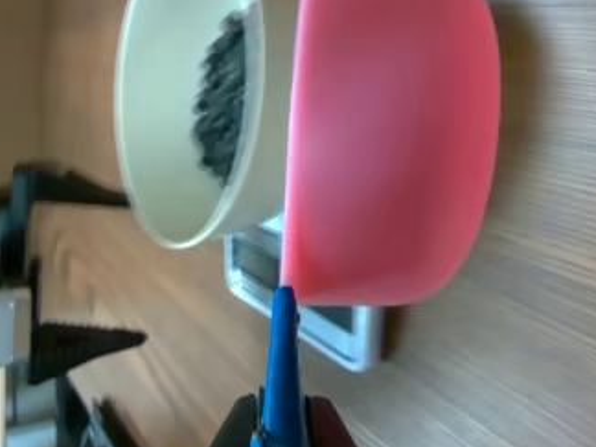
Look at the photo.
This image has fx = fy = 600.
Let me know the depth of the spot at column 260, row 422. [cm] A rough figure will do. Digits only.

8

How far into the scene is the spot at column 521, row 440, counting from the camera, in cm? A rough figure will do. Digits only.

27

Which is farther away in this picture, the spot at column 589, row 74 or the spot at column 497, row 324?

spot at column 497, row 324

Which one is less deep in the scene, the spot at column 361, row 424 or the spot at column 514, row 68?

spot at column 514, row 68

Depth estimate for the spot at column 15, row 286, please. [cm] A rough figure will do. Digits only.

32

